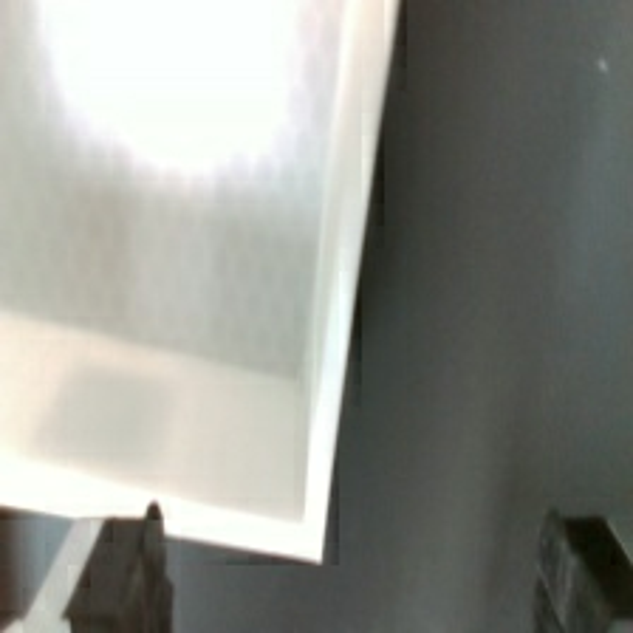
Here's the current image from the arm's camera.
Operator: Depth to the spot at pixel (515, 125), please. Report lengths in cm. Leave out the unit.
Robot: 12.5
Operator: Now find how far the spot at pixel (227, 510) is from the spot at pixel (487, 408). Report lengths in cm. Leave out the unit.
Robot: 8.7
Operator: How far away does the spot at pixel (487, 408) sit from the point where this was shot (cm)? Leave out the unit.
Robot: 14.4
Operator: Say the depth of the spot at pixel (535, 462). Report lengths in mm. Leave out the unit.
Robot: 149
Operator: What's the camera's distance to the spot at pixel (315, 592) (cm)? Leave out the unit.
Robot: 15.7
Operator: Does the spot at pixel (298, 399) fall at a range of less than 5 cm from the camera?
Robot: no
